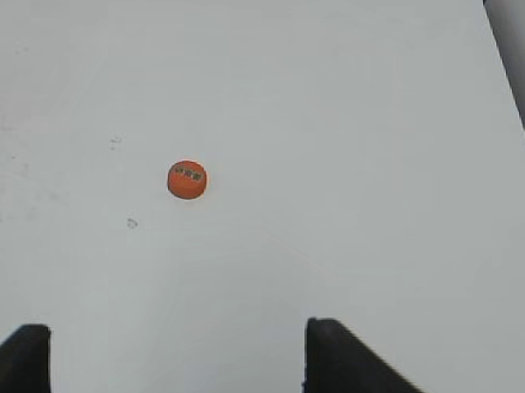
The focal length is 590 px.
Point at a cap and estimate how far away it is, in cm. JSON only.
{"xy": [187, 179], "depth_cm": 42.3}
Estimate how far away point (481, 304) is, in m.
0.397
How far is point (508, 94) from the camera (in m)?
0.532
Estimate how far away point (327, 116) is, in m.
0.495
